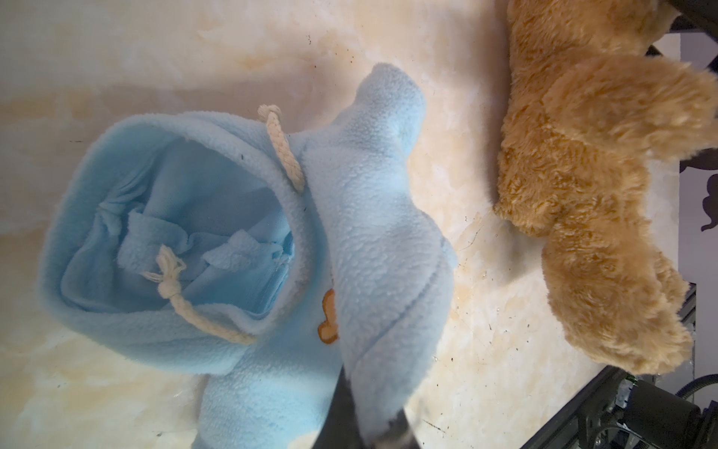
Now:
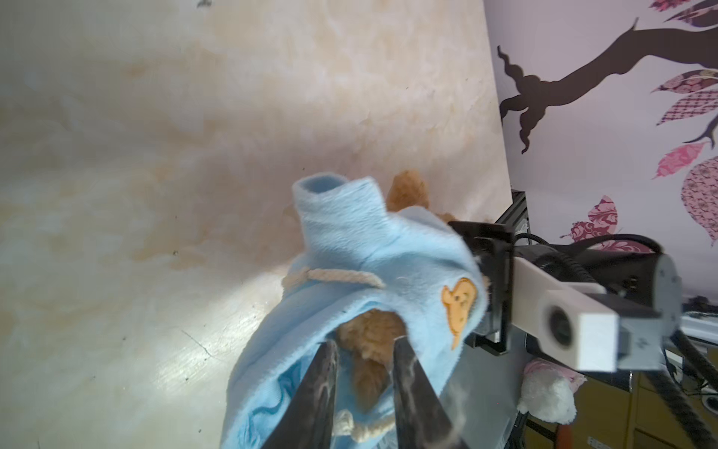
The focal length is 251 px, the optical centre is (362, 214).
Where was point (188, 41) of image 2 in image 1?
[323, 29]
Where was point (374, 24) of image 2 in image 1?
hidden
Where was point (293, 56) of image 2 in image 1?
[444, 64]
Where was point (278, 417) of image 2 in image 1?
moved
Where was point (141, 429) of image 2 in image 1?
out of view
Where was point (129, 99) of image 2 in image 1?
[237, 98]
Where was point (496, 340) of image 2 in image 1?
moved
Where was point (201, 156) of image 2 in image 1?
hidden
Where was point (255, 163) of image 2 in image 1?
hidden
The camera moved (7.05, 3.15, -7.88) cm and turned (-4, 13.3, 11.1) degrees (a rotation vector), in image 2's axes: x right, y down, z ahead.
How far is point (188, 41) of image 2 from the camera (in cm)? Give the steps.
Same point in image 1: (323, 29)
Lens distortion: small, but non-square pixels can throw off triangulation
Estimated depth ≈ 21.5 cm
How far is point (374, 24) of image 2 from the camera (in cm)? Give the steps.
Same point in image 1: hidden, so can't triangulate
Estimated depth ≈ 34.8 cm
